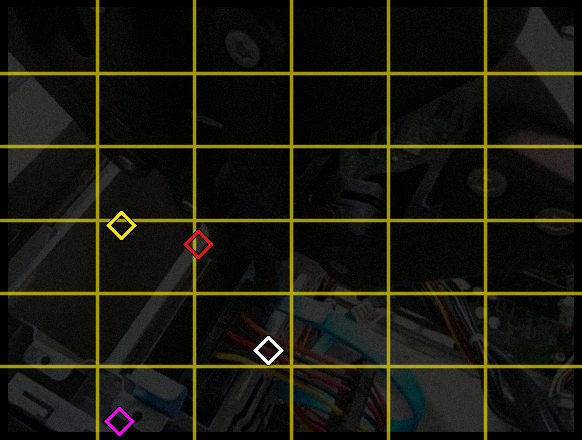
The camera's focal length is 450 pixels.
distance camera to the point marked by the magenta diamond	0.132m.
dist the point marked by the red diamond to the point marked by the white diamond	0.048m.
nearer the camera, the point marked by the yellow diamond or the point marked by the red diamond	The point marked by the red diamond.
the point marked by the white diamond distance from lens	0.141m.
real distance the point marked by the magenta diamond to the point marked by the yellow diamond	0.110m.
